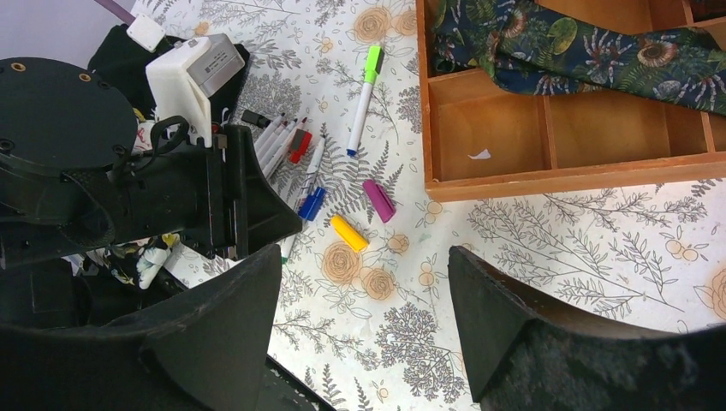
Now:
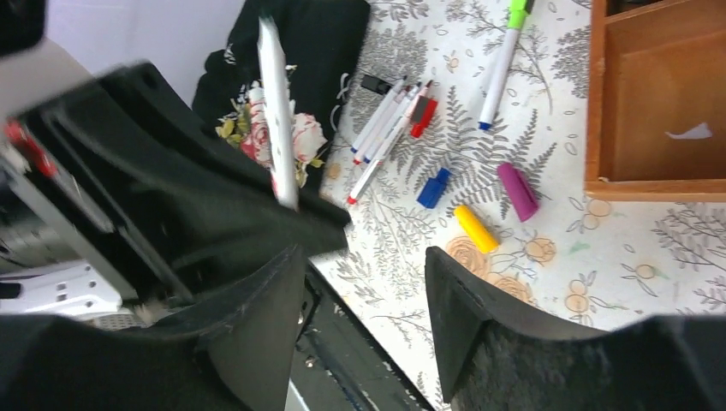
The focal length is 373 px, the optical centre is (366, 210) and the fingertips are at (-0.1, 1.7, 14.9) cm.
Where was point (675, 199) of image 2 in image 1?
[476, 195]
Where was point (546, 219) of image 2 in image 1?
[401, 220]
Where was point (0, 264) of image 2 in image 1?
out of view
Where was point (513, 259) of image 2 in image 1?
[379, 254]
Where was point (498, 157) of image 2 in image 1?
[363, 176]
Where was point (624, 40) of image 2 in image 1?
[439, 95]
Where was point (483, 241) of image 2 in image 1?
[356, 243]
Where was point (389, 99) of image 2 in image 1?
[269, 131]
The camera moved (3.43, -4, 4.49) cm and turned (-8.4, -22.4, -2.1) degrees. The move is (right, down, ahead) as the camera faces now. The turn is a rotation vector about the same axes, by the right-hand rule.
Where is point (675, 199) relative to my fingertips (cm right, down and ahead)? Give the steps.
Match in image 1: (476, 195)
Lens distortion: small
With the camera's turn undone = (476, 195) rotated by (8.4, 22.4, 2.1) degrees = (673, 137)
Disparity in y = 137 - 199 = -62 px
Pixels from centre = 137 - 210 = -73 px
Depth = (focal length * move down - pixels from centre * move ahead) / disparity = (373 * (-4) - (-73) * 4.49) / (-62) = (-1492 - (-327.77)) / (-62) = -1164.23 / (-62) = 18.8 cm
Right of the camera ~ 15.8 cm
Down from the camera ~ -0.6 cm
Offset = (right, down, depth) - fingertips = (15.8, -0.6, 18.8) - (-0.1, 1.7, 14.9) = (15.9, -2.3, 3.9) cm
Between the fingers? no
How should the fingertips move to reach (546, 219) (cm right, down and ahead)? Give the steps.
Match in image 1: (401, 220)
Lens distortion: small
With the camera's turn undone = (401, 220) rotated by (8.4, 22.4, 2.1) degrees = (564, 167)
Disparity in y = 167 - 219 = -52 px
Pixels from centre = 167 - 210 = -43 px
Depth = (focal length * move down - pixels from centre * move ahead) / disparity = (373 * (-4) - (-43) * 4.49) / (-52) = (-1492 - (-193.07)) / (-52) = -1298.93 / (-52) = 25.0 cm
Right of the camera = (x - centre x) * depth / focal length = (546 - 366) * 25.0 / 373 = 12.1 cm
Down from the camera = (y - centre y) * depth / focal length = (219 - 210) * 25.0 / 373 = 0.6 cm
Offset = (right, down, depth) - fingertips = (12.1, 0.6, 25.0) - (-0.1, 1.7, 14.9) = (12.2, -1.1, 10.1) cm
Between the fingers? no
